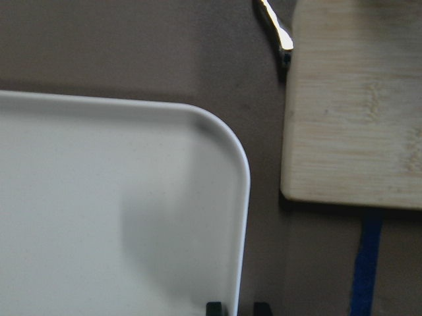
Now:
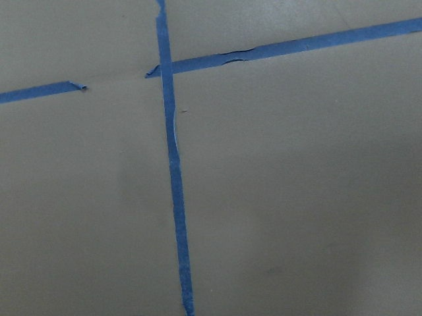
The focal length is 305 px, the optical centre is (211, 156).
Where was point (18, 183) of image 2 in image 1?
out of view
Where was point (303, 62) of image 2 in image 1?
out of view
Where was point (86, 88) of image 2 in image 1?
out of view
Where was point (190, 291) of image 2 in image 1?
out of view
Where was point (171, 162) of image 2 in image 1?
out of view
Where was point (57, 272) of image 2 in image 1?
out of view
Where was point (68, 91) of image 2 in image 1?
out of view
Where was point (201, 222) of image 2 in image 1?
out of view
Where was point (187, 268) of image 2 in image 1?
out of view
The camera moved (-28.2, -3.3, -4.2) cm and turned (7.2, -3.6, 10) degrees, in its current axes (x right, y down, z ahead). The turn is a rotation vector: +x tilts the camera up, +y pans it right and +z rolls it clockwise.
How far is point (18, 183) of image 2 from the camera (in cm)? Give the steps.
Same point in image 1: out of view, so can't triangulate
Estimated depth ≈ 27.9 cm
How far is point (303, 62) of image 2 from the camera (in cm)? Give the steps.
Same point in image 1: out of view, so can't triangulate
Estimated depth ≈ 23.3 cm
